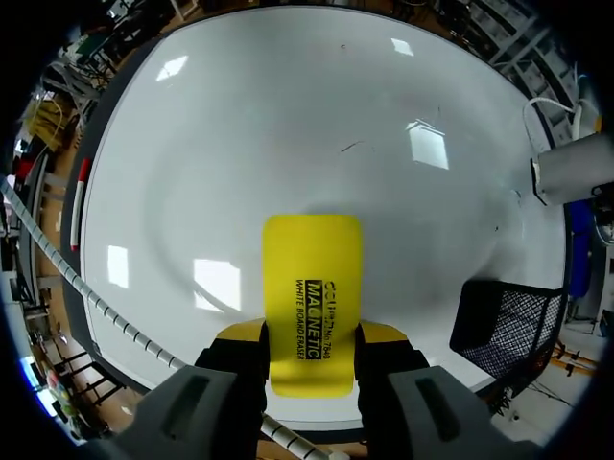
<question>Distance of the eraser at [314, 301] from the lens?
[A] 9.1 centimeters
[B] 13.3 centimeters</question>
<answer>[A]</answer>
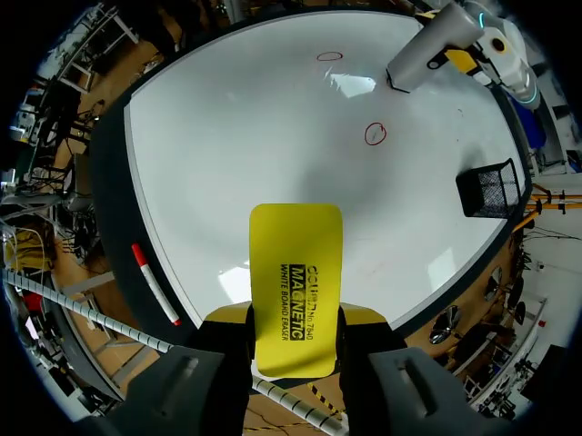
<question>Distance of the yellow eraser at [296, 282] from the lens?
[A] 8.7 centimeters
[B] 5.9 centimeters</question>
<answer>[A]</answer>
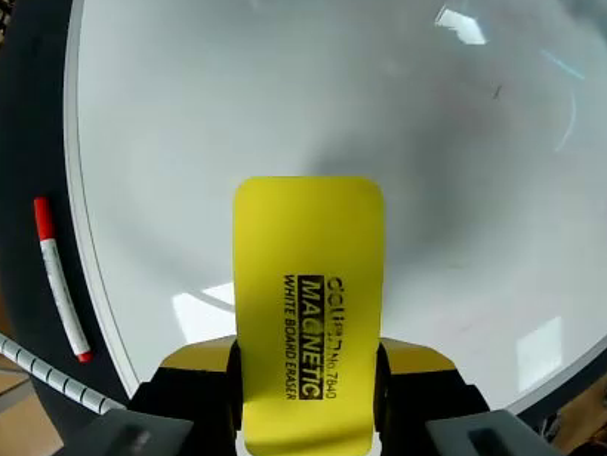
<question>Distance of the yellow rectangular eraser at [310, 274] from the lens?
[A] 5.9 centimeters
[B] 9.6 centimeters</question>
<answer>[B]</answer>
